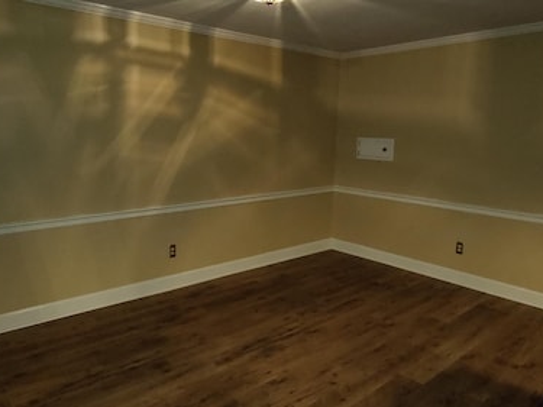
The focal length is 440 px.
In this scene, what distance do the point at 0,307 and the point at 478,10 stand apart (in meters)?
3.70

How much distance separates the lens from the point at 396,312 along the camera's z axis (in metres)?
3.31

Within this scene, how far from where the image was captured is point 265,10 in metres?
3.04

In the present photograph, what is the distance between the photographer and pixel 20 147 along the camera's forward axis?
8.93 ft

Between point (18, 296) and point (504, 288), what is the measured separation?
3703mm

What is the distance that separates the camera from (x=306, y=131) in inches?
177

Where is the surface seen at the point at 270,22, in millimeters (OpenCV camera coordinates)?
(-15, -1389, 3361)

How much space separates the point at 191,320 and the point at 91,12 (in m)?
2.21

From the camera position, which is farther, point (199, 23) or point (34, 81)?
point (199, 23)

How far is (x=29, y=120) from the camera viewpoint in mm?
2736

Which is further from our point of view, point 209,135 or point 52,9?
point 209,135

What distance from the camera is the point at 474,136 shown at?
148 inches

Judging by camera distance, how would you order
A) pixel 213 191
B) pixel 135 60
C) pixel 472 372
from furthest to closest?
pixel 213 191, pixel 135 60, pixel 472 372

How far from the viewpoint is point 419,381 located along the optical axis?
95.0 inches

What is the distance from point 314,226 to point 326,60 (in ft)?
5.75

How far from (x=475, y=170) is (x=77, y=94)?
126 inches

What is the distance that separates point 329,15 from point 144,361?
2608 mm

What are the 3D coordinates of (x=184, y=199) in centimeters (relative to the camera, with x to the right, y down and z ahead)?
(-73, -4, 363)

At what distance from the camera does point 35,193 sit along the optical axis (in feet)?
9.28

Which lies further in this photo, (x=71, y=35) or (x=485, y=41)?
(x=485, y=41)

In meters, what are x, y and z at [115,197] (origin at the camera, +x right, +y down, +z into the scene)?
(-1.16, -0.04, 3.19)

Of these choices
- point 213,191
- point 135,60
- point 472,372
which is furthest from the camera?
point 213,191

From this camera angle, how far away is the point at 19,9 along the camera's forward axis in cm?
262
